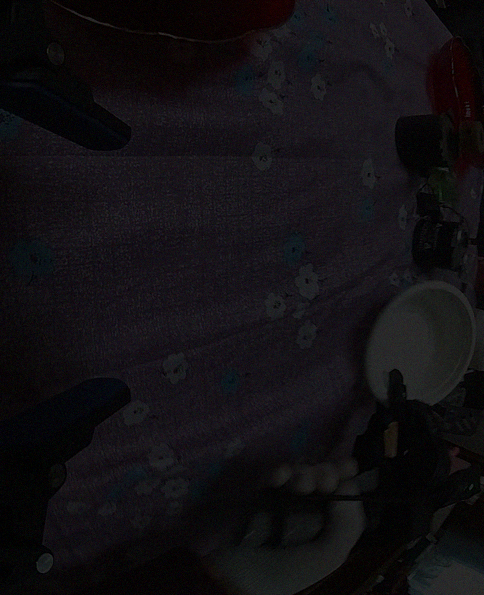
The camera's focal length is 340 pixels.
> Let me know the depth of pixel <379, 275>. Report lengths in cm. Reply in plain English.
Pixel <379, 275> sits about 31.1 cm away.
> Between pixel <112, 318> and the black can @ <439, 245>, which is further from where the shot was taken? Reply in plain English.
the black can @ <439, 245>
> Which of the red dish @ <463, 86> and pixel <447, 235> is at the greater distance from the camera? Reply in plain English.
That would be the red dish @ <463, 86>.
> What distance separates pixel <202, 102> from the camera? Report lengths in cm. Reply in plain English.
16.8 cm from the camera.
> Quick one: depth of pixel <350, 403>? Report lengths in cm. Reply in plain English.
The camera is 34.0 cm from pixel <350, 403>.
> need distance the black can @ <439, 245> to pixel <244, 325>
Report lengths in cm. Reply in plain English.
Straight line: 25.8 cm.
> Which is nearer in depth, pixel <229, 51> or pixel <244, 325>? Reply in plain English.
That's pixel <229, 51>.
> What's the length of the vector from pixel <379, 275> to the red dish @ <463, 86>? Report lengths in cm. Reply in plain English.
I get 39.4 cm.
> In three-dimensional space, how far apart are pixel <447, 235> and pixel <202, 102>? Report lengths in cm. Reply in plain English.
roughly 30.2 cm
